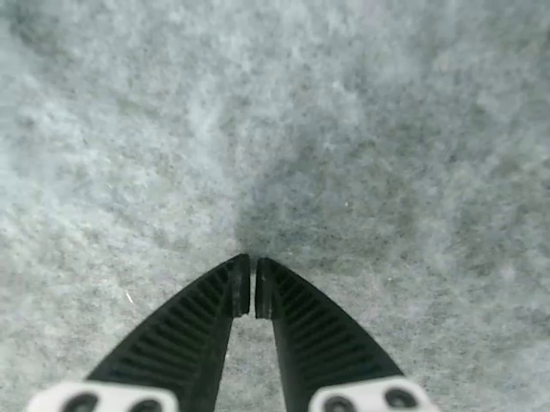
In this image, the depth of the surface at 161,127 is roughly 0.100 m.
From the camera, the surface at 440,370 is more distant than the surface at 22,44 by 0.050 m.
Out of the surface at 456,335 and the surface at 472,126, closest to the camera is the surface at 472,126.
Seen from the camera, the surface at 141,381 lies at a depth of 0.079 m.
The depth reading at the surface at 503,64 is 0.088 m.
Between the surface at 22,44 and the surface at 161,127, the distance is 0.037 m.
